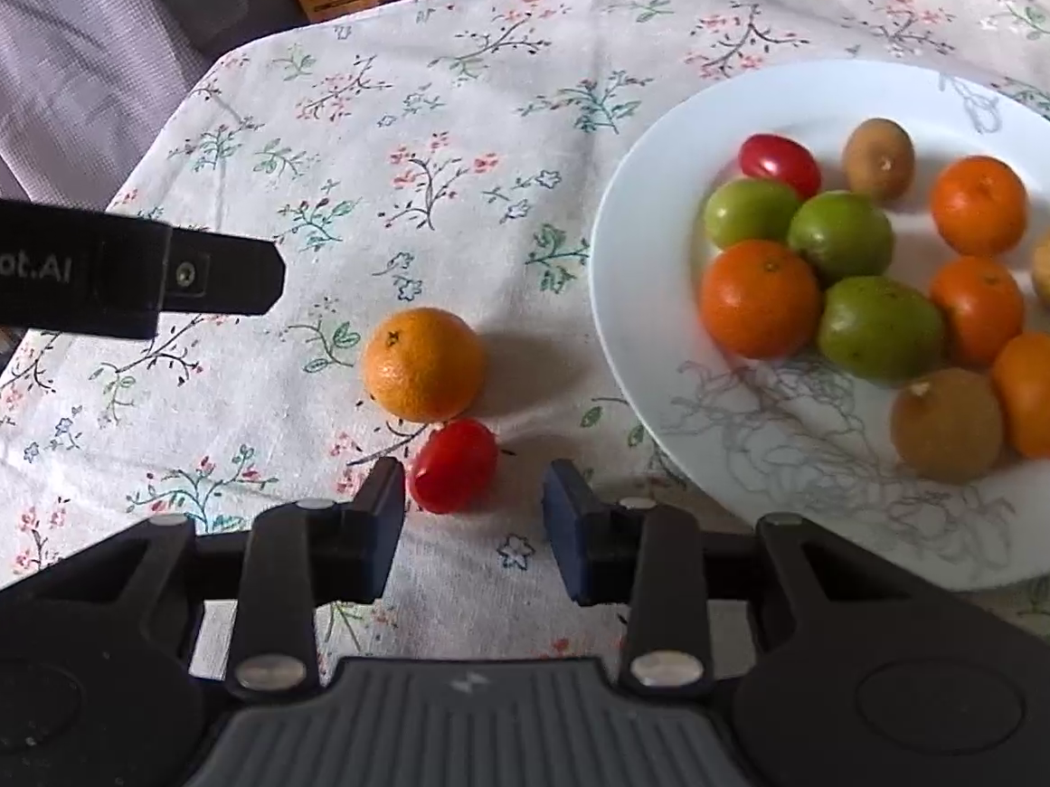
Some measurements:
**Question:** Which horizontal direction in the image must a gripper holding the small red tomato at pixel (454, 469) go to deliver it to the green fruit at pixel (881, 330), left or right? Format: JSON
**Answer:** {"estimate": "right"}

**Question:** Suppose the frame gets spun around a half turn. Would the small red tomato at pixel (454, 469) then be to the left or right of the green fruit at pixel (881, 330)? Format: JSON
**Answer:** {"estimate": "right"}

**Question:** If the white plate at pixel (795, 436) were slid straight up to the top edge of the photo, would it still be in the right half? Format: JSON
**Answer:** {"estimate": "yes"}

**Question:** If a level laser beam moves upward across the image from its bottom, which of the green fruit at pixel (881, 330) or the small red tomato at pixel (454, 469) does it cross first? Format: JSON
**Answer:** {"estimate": "the small red tomato"}

